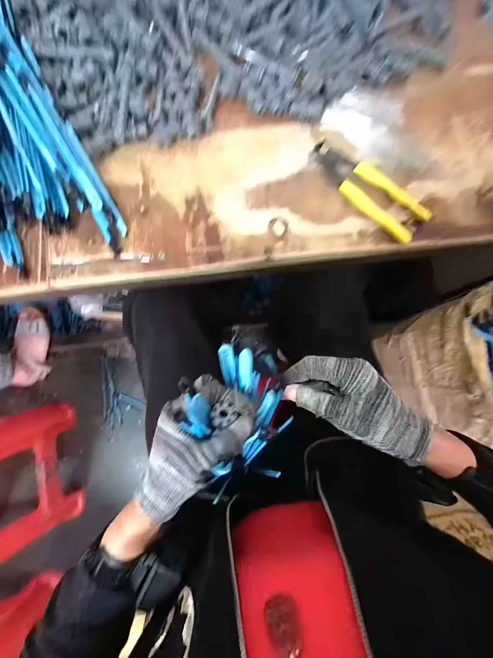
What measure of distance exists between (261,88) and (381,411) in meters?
0.403

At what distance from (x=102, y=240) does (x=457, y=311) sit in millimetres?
538

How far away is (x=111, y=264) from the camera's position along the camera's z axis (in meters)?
0.333

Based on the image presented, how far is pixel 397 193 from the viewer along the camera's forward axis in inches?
13.73

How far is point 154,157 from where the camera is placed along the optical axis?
358 mm

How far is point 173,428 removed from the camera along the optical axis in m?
0.249

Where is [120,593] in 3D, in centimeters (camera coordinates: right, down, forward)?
(-11.7, 24.6, 26.3)

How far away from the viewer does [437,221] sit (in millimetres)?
362

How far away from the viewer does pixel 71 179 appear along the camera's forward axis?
1.043 feet

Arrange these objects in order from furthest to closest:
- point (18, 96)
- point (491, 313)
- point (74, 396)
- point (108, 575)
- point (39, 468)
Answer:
point (74, 396), point (39, 468), point (491, 313), point (18, 96), point (108, 575)

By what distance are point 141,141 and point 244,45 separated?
0.181 meters

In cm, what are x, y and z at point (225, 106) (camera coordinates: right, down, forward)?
(-2.8, -28.7, 36.5)

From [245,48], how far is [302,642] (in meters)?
0.588

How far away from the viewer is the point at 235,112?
367mm

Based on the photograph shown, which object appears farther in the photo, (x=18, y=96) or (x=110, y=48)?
(x=110, y=48)

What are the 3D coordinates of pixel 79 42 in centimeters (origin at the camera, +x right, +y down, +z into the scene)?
(-20.3, -34.7, 34.3)

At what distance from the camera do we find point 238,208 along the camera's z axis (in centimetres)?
35.0

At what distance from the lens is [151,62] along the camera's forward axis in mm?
346

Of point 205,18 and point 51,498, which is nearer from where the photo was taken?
point 205,18

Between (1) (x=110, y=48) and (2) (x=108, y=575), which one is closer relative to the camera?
(2) (x=108, y=575)

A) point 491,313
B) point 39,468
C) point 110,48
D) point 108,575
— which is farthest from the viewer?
point 39,468

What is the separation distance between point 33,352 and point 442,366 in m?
1.048

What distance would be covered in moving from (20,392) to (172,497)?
42.96 inches
